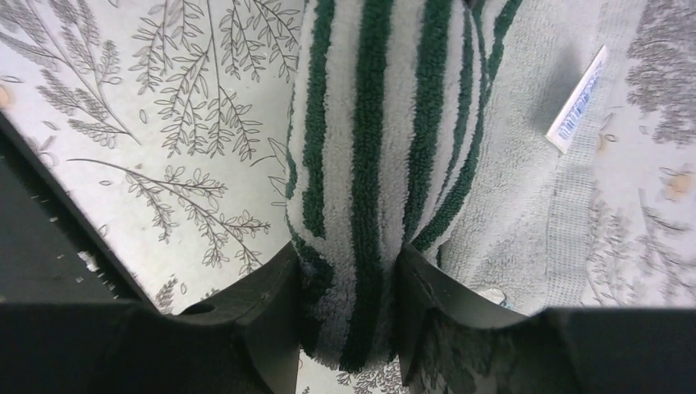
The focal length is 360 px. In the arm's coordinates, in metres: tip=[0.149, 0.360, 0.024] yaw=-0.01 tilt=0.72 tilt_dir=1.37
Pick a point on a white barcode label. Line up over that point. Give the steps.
White barcode label: at (564, 126)
Where the gripper would land: (349, 242)
Gap right in the image ≈ 0.093 m
Gap up in the image ≈ 0.048 m
Image right, in the arm's axes = (cos(yaw), sin(yaw)) = (cos(-0.01), sin(-0.01)) = (1.000, -0.010)
Image up, in the arm's axes = (-sin(yaw), cos(yaw)) = (0.010, 1.000)
Move = gap right × image right + gap up × image up = 0.093 × (1.000, -0.010) + 0.048 × (0.010, 1.000) = (0.093, 0.047) m
Goal = tip + move = (0.149, 0.360) + (0.093, 0.047) = (0.242, 0.407) m
Distance to move = √(0.093² + 0.047²) = 0.104 m
Lined up already (within 0.02 m)? 0.104 ≥ 0.02, so no
